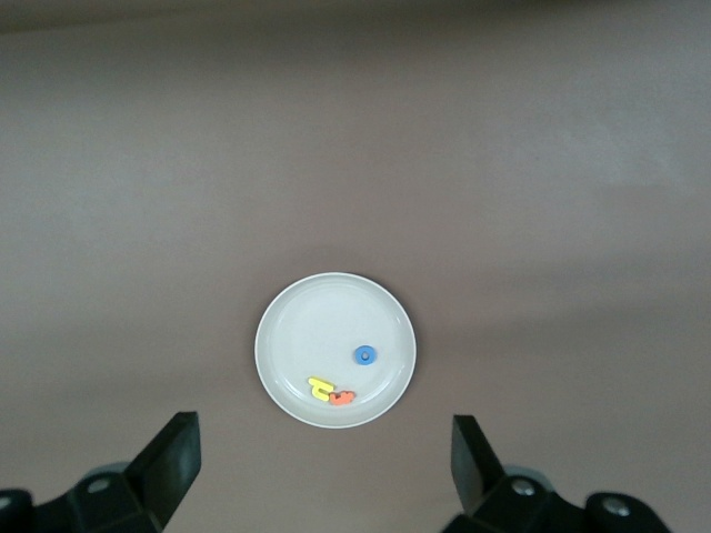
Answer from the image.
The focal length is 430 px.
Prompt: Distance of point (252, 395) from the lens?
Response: I'd say 56 centimeters.

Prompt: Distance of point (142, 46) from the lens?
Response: I'd say 51 centimeters.

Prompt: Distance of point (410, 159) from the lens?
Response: I'd say 52 centimeters.

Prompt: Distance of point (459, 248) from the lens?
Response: I'd say 54 centimeters.

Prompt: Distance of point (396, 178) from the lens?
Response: I'd say 53 centimeters.

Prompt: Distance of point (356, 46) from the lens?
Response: I'd say 51 centimeters.

